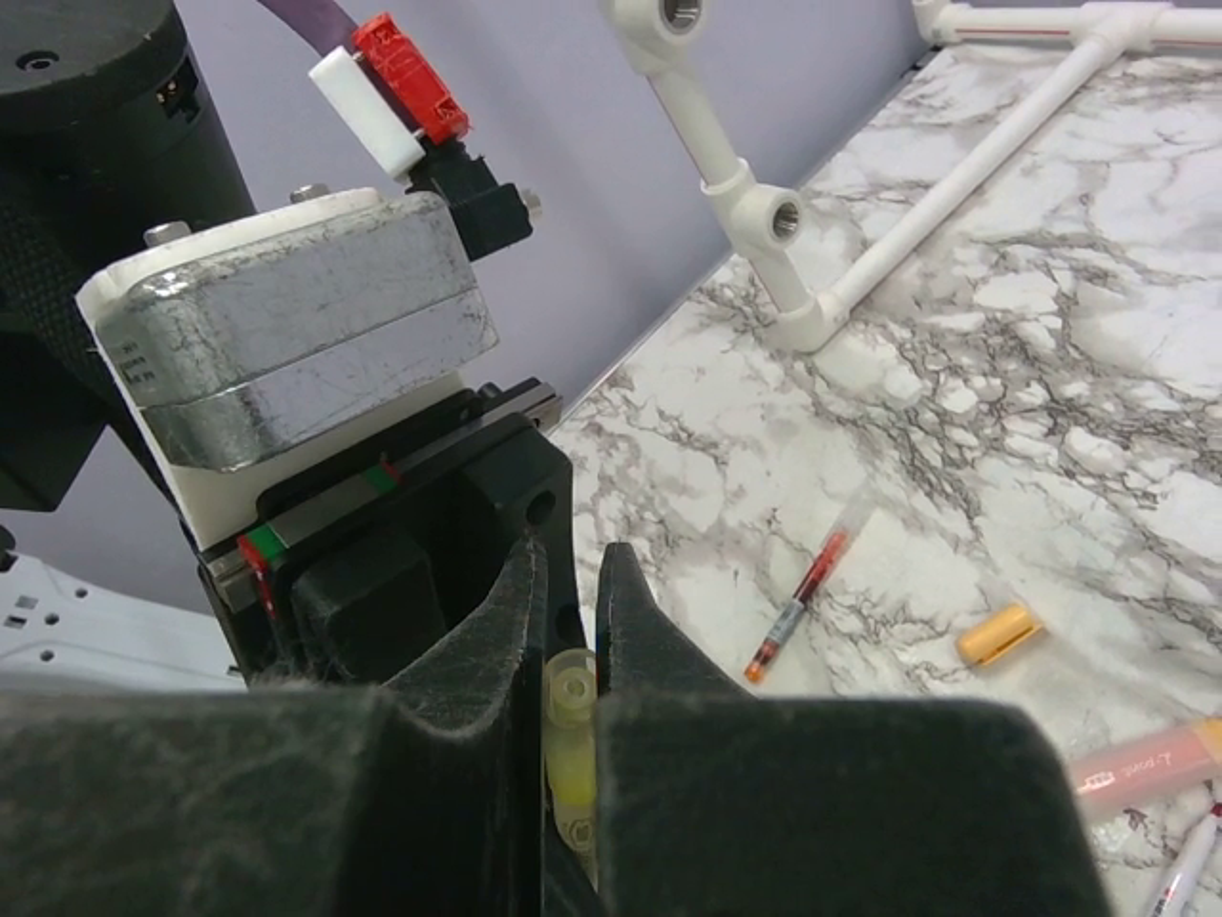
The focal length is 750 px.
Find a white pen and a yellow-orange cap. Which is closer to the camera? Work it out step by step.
White pen: at (1177, 887), depth ≈ 31.8 cm
Yellow-orange cap: at (1012, 625), depth ≈ 39.1 cm
Depths: 31.8 < 39.1
Answer: white pen
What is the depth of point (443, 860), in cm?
5.5
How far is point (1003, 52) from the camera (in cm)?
66.9
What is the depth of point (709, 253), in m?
0.78
